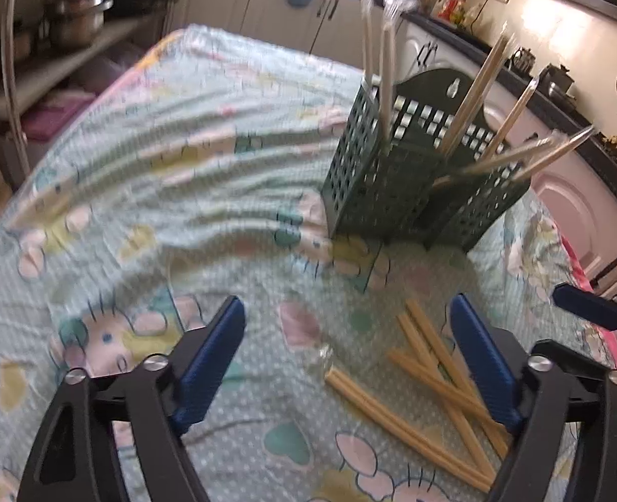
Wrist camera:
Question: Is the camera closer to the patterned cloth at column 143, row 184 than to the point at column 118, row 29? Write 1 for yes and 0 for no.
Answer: 1

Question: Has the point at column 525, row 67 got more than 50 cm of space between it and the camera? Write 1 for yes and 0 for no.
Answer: 1

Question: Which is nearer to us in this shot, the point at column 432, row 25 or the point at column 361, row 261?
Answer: point at column 361, row 261

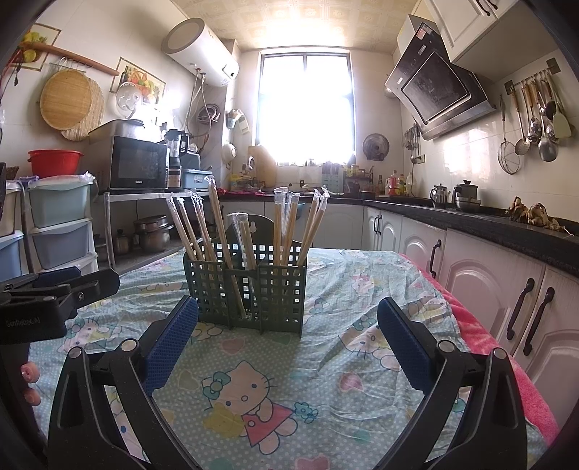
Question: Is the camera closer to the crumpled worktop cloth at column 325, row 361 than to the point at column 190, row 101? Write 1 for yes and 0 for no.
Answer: 1

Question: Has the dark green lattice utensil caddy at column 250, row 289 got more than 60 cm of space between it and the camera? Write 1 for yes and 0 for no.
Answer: 0

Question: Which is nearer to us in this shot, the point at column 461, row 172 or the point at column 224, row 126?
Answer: point at column 461, row 172

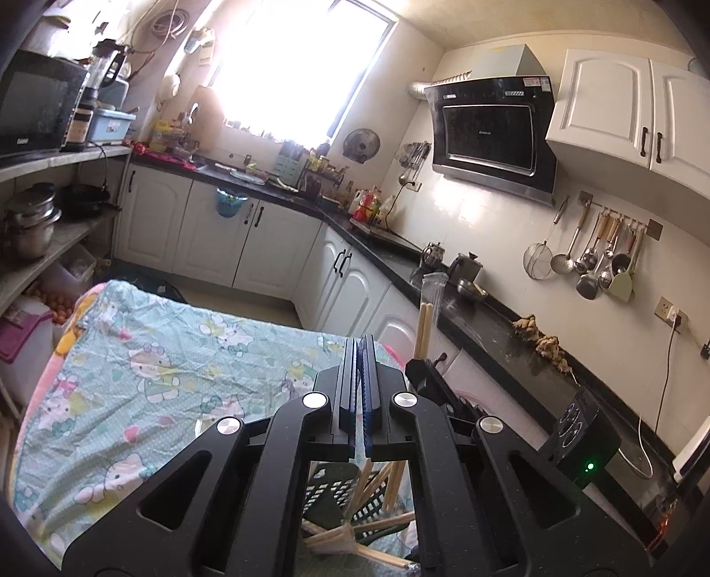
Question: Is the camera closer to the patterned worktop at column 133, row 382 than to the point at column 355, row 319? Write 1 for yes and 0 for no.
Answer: 1

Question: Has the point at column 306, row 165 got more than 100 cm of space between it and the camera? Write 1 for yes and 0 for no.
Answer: 1

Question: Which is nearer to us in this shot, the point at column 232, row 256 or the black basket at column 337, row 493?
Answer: black basket at column 337, row 493

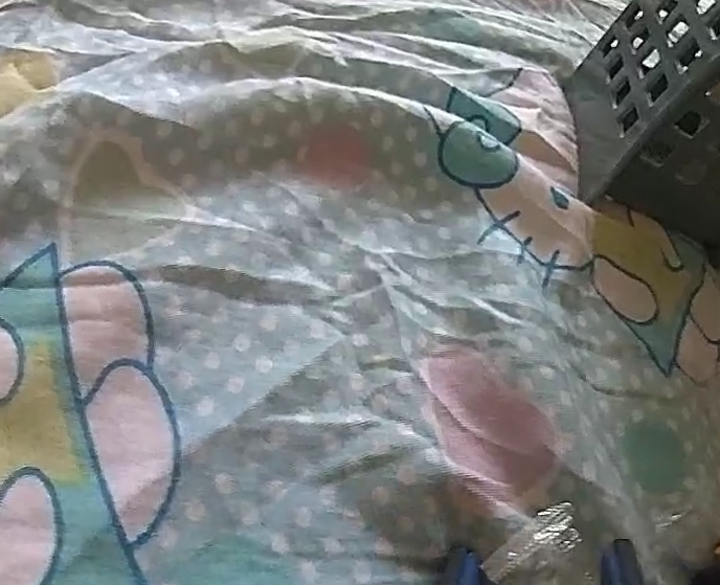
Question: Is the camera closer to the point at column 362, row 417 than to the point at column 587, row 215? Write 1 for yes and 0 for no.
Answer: 1

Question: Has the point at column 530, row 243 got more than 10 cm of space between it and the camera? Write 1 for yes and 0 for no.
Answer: 1

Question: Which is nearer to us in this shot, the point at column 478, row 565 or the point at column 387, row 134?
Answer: point at column 478, row 565

